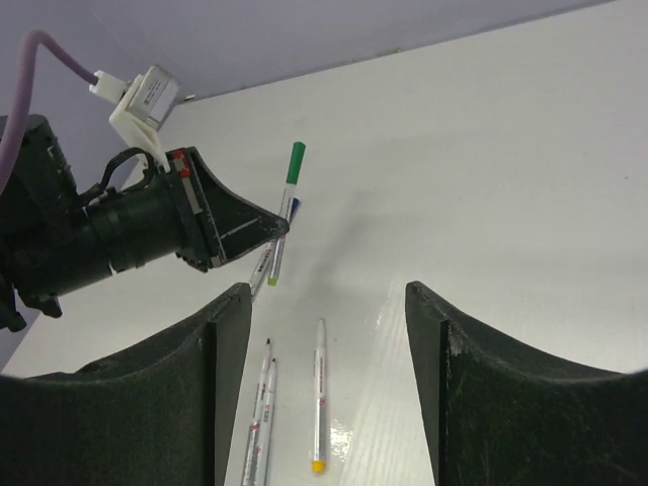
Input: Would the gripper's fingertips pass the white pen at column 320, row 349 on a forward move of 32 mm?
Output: No.
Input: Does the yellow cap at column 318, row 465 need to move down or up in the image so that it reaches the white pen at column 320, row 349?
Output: up
